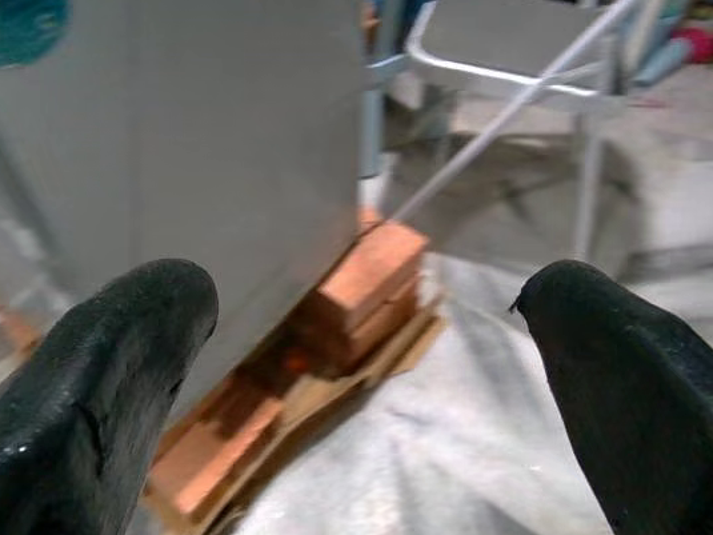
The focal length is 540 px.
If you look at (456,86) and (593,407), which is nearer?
(593,407)

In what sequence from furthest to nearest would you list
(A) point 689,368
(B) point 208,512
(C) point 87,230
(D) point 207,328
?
(B) point 208,512 > (C) point 87,230 > (D) point 207,328 > (A) point 689,368

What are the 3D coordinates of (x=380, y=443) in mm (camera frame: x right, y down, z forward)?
(37, 277, 859)

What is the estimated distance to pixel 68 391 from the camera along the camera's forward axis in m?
0.058

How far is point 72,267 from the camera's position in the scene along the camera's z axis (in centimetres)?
42.8

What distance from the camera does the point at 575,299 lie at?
0.288 ft

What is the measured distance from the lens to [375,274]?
851 mm

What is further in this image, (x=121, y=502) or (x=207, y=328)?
(x=207, y=328)

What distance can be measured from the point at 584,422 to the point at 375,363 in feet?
2.671

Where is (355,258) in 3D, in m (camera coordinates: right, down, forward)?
(-0.002, -0.015, 0.869)

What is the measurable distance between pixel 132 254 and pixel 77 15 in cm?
20.2

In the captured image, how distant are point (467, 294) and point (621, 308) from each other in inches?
39.17

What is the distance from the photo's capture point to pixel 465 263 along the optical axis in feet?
3.638

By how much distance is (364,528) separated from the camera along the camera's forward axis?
77.8 cm

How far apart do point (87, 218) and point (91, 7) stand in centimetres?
15.7

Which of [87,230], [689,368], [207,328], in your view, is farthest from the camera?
[87,230]

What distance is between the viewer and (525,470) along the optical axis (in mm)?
841

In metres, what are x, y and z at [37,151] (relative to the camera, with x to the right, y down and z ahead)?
(-0.223, -0.081, 0.364)

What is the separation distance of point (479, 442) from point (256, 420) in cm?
35.0

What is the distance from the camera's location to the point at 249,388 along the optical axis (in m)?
0.836

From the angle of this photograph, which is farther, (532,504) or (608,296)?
(532,504)

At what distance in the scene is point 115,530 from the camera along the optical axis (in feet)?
0.226

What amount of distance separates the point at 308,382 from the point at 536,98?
59.2 cm
